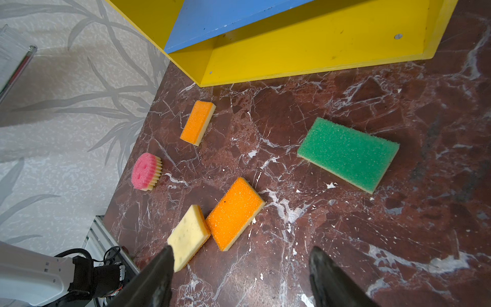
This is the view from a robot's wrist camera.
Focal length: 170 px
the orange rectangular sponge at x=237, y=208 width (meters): 0.072
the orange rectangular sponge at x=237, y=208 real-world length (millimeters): 116
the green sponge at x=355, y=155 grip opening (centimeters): 6.8
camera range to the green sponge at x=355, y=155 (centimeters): 24.5
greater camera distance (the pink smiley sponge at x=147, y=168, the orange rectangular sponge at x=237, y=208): pink smiley sponge
